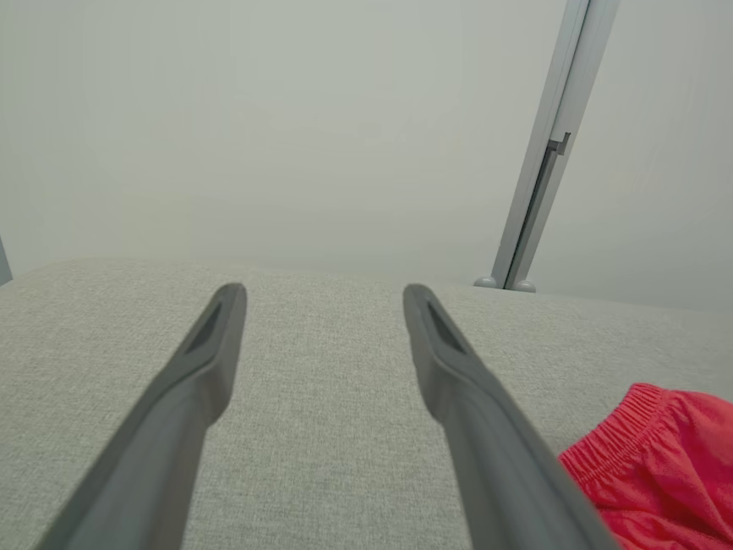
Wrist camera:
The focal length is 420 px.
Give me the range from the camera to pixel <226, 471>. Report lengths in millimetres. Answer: Roughly 224mm from the viewpoint.
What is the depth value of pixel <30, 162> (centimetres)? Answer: Its depth is about 69.2cm.
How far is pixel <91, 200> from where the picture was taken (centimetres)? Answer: It's about 72.3cm away.
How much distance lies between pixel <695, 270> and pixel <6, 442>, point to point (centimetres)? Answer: Best guess: 96.2cm.
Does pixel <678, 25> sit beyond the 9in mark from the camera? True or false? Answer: True.
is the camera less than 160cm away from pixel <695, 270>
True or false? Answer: True.
